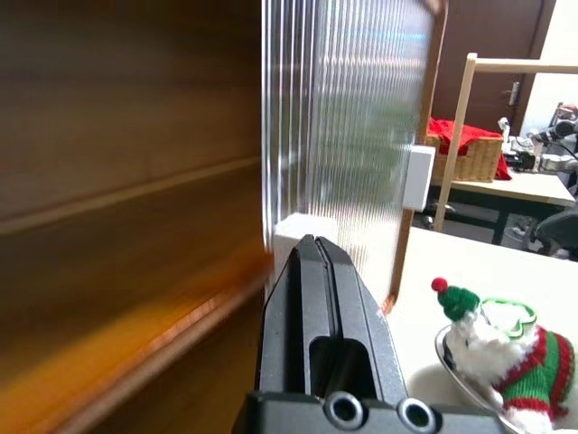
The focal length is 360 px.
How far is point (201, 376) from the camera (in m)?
0.112
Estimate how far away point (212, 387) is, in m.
0.118
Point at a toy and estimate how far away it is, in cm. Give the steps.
Location: (520, 362)
Edge pixels: (470, 379), (533, 313)
Span in the image = sqrt((533 - 470)^2 + (379 - 313)^2) = 91 px
Actual span: about 7.3 cm
Distance from the camera = focal length * actual span / span in the image = 360 * 7.3 / 91 = 28.9 cm
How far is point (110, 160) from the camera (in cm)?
13.0
